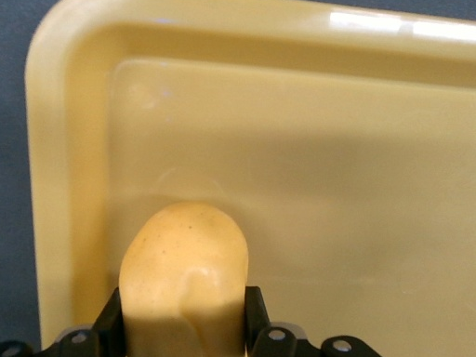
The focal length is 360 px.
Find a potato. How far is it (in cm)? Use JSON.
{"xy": [184, 265], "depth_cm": 13.0}
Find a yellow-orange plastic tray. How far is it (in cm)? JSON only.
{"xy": [341, 127], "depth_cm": 17.4}
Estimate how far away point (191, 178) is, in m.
0.17
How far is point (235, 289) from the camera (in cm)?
13.7
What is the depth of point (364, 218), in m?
0.19
